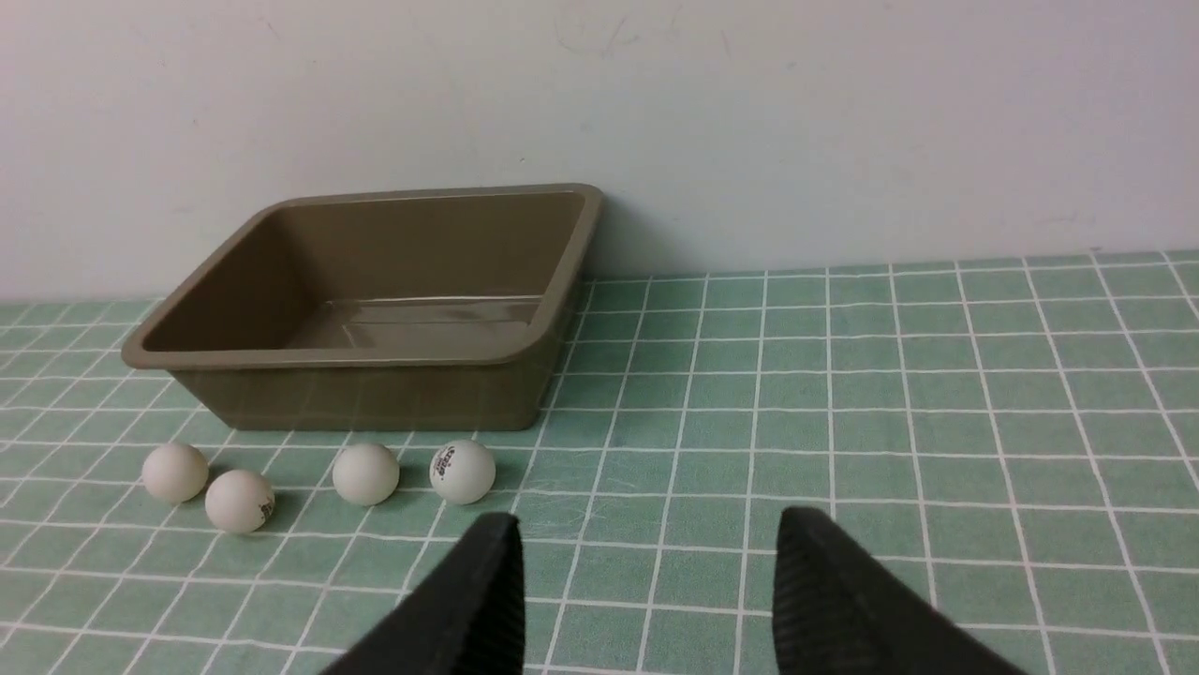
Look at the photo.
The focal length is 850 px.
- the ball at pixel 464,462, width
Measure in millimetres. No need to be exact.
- roughly 40 mm
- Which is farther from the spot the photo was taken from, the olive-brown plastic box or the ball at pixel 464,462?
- the olive-brown plastic box
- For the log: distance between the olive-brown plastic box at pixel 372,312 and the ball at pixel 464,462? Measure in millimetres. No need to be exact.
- roughly 278 mm
